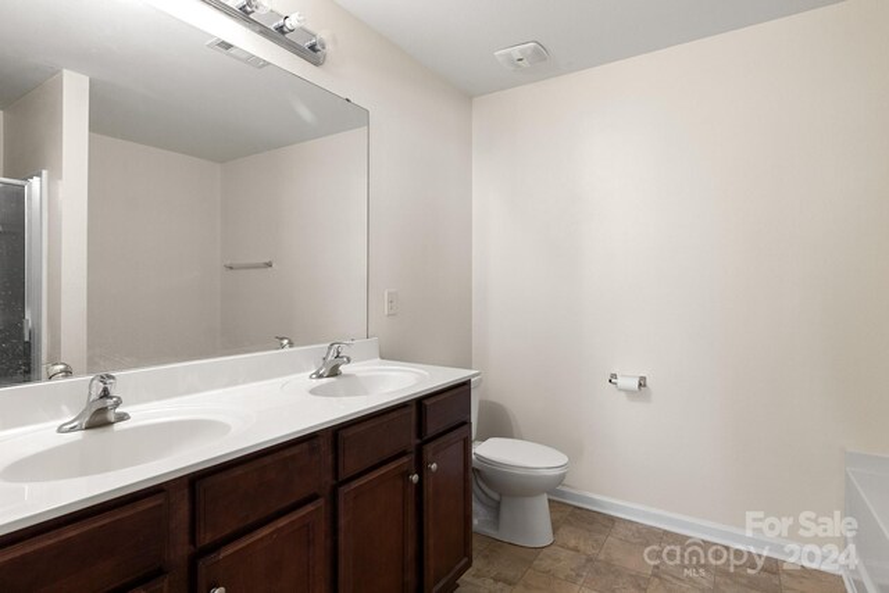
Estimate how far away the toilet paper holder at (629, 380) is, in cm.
227.5
